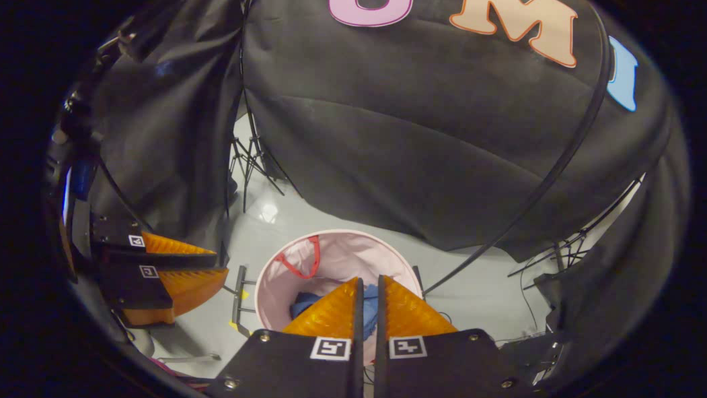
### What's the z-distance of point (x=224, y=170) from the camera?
81.4 centimeters

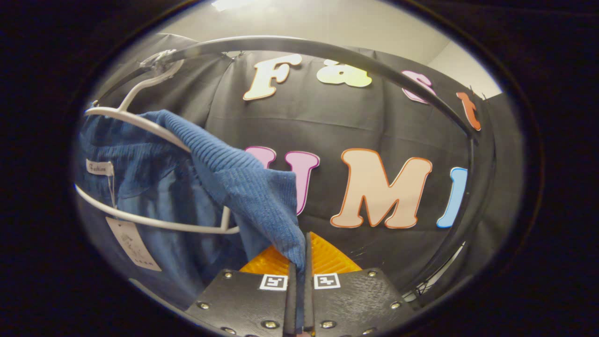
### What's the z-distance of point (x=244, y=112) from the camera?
57.3 centimeters

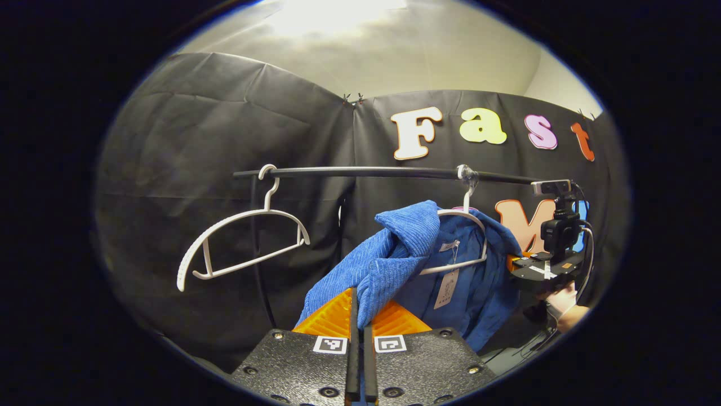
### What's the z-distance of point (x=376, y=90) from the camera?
108.0 centimeters

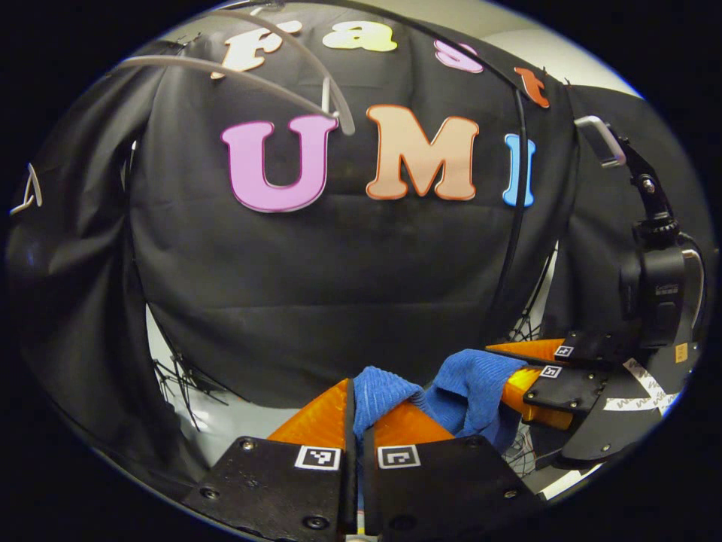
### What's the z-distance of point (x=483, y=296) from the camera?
69.8 centimeters

